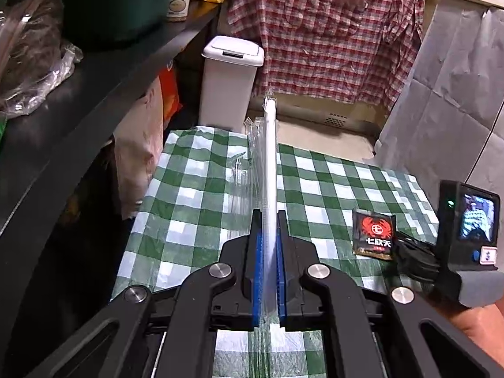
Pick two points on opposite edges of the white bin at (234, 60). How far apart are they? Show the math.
Actual span: about 16.2 cm
Opposite edges: (203, 78), (251, 88)
Span in the image = sqrt((251 - 203)^2 + (88 - 78)^2) = 49 px
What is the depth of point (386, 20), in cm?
94.3
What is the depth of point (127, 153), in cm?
42.5
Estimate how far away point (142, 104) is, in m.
0.445
